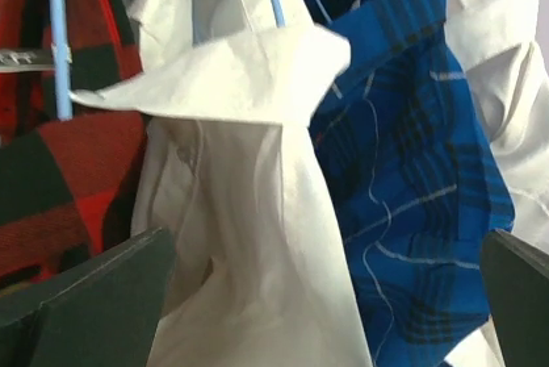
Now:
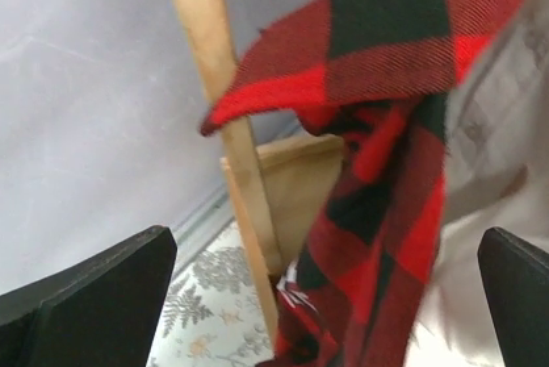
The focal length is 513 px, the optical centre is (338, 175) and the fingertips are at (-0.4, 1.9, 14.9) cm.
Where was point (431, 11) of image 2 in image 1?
[50, 184]
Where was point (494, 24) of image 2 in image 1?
[111, 181]
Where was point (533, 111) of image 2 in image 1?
[202, 211]
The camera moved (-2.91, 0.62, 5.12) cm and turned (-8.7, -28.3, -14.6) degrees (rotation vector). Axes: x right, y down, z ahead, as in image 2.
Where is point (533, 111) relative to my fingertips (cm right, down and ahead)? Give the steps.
In image 1: (202, 211)
Lens distortion: small
Without the rotation = (202, 211) rotated by (8.7, 28.3, 14.6) degrees = (464, 130)
Disparity in x = 464 - 533 = -69 px
Pixels from centre = 464 - 338 = 126 px
Depth = (focal length * move right - pixels from centre * move ahead) / disparity = (513 * (-2.91) - 126 * 5.12) / (-69) = (-1492.83 - 645.12) / (-69) = -2137.95 / (-69) = 31.0 cm
Right of the camera = (x - centre x) * depth / focal length = (533 - 338) * 31.0 / 513 = 11.8 cm
Down from the camera = (y - centre y) * depth / focal length = (111 - 175) * 31.0 / 513 = -3.9 cm
Offset = (right, down, depth) - fingertips = (11.8, -3.9, 31.0) - (-0.4, 1.9, 14.9) = (12.2, -5.8, 16.1) cm
Between the fingers? no
